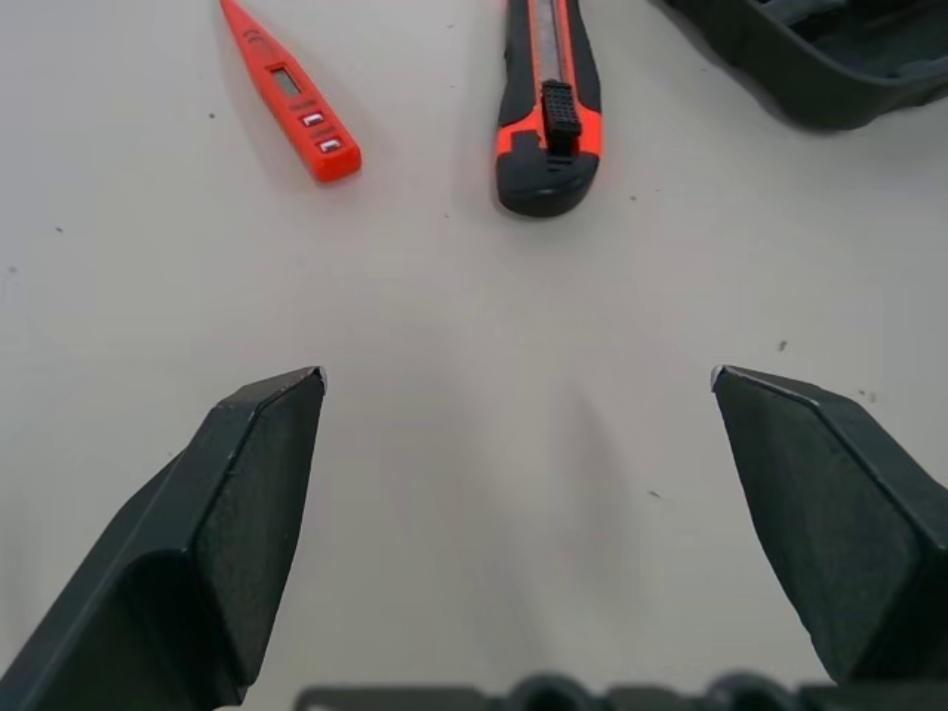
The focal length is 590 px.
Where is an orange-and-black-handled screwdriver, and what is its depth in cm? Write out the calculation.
Position in the image: (551, 110)
Opposite edges: (501, 108), (600, 108)
Apparent size = 600 - 501 = 99 px
Real size: about 3.7 cm
Depth = focal length * real size / apparent size = 590 * 3.7 / 99 = 22.1 cm
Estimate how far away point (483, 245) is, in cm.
19.6
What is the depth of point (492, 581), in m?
0.15
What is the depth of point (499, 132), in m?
0.20
